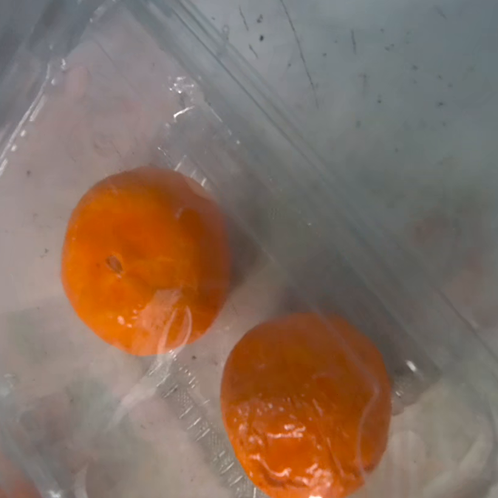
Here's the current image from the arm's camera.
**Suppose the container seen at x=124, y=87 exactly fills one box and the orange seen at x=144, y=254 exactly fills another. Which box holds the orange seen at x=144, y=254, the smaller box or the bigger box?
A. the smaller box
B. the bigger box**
A

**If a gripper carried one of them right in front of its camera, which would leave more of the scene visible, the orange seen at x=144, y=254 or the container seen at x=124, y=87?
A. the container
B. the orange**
B

